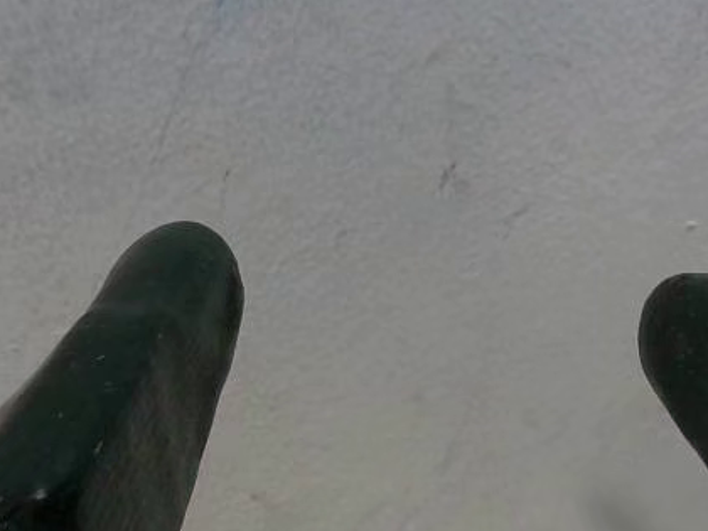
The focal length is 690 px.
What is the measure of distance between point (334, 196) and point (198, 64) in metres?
0.05

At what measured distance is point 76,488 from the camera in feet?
0.20

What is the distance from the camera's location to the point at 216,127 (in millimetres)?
180

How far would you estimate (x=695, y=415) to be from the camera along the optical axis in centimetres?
8.8

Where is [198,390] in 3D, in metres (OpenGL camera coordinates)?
(-0.018, -0.015, -0.085)

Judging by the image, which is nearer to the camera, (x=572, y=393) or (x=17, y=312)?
(x=17, y=312)

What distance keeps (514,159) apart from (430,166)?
2.7 centimetres

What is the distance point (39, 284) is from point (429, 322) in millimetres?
120

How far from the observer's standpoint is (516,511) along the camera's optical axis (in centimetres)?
31.6

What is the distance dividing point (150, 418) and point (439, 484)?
0.784 ft

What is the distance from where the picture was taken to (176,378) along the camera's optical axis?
77 mm

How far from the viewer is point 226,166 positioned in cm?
18.7

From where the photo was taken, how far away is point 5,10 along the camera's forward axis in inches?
6.09

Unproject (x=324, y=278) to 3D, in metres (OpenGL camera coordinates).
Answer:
(-0.009, -0.004, -0.216)

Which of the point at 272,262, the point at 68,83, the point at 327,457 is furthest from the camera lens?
the point at 327,457

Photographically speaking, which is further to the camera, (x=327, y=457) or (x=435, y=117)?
(x=327, y=457)

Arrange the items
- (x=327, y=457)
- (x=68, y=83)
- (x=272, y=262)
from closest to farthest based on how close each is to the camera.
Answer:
(x=68, y=83), (x=272, y=262), (x=327, y=457)

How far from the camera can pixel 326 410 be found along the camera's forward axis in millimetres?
248

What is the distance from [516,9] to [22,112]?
127 millimetres

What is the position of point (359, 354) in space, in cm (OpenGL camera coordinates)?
(0.3, -3.1, -23.8)

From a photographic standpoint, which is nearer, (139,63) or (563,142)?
(139,63)

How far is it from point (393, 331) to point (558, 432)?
0.10 meters

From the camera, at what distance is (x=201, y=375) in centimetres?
8.6
